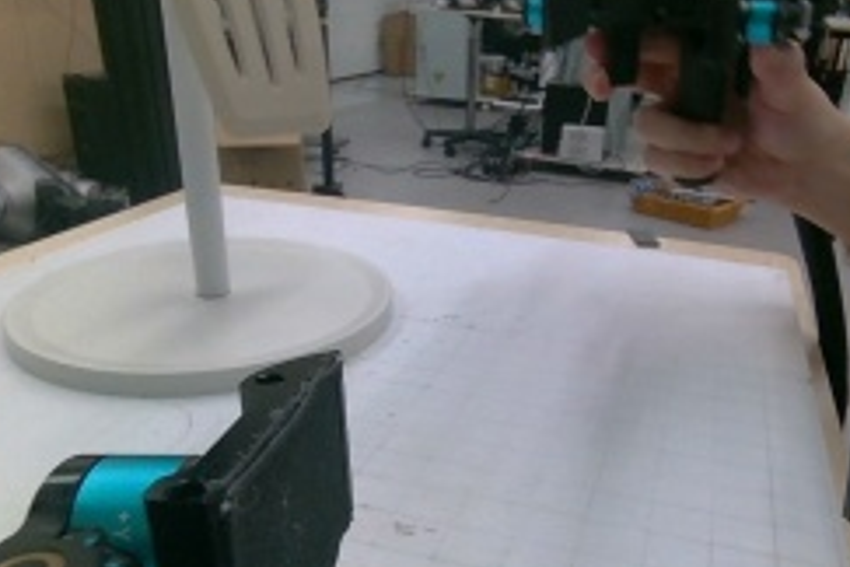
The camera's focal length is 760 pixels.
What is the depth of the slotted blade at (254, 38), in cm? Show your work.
Actual span ≈ 6.5 cm
Endpoints: (189, 48), (321, 29)
Apparent span = √((321 - 189)² + (48 - 29)²) = 133 px
Depth = focal length × actual span / apparent span = 760 × 6.5 / 133 = 37.1 cm
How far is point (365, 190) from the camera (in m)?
3.190
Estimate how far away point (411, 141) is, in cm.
409.0
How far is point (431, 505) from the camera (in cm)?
29.8
